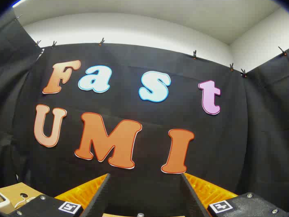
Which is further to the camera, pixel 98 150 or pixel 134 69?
pixel 134 69

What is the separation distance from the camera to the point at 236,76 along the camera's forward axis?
3.248 feet

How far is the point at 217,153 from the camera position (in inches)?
27.88

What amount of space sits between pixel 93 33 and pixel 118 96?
52.86 inches

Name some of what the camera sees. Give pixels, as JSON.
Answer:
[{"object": "silver cap", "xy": [140, 215]}]

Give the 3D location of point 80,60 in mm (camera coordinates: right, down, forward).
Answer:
(-527, -466, 956)

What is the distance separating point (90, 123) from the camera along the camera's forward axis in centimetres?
73.1

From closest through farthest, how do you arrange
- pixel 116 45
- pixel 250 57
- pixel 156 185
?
1. pixel 156 185
2. pixel 116 45
3. pixel 250 57

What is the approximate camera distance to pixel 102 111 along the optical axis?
0.77 metres

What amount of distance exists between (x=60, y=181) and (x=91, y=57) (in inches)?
42.63

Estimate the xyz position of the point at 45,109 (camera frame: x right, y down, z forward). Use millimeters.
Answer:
(-706, -12, 760)

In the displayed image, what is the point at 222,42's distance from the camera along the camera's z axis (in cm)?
181.7

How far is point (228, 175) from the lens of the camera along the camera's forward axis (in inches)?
25.37

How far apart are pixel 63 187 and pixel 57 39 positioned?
1.98 m

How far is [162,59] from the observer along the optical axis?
97.5 cm

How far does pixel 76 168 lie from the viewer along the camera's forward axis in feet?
2.10

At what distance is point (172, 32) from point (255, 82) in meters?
1.41

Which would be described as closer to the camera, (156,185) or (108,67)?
(156,185)
